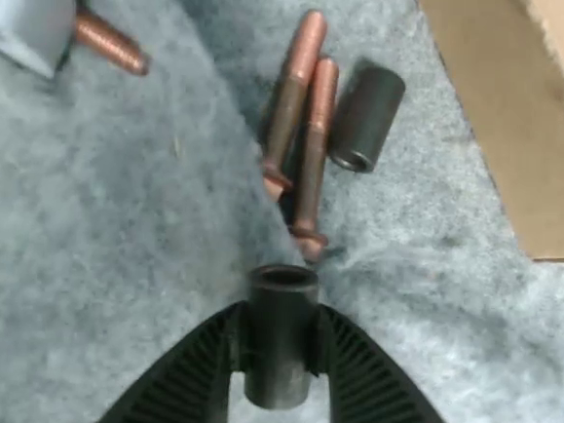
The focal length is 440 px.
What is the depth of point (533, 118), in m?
0.143
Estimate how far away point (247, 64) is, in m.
0.162
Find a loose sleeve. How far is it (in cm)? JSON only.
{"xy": [367, 117], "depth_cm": 15.6}
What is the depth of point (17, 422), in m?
0.134
